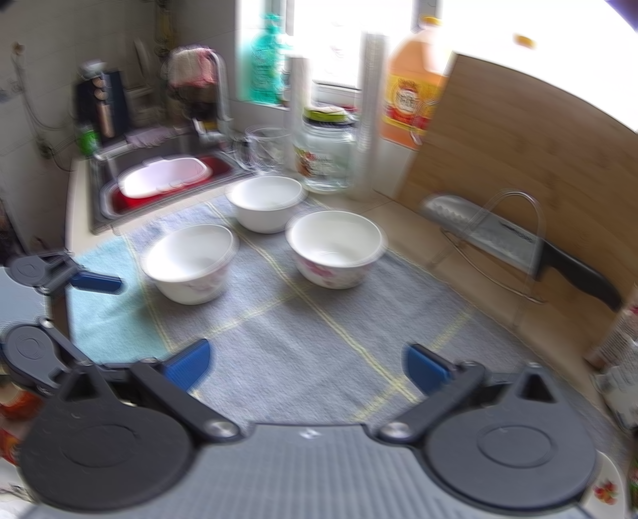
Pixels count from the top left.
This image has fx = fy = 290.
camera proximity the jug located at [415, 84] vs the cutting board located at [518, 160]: the cutting board
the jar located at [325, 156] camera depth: 0.490m
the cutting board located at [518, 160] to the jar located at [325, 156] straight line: 0.318m
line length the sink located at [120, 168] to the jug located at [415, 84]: 0.963m
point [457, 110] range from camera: 0.324m
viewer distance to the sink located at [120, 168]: 0.856m
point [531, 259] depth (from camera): 0.275m
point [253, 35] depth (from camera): 0.686m
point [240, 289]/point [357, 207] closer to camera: point [240, 289]
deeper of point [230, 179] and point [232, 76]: point [232, 76]
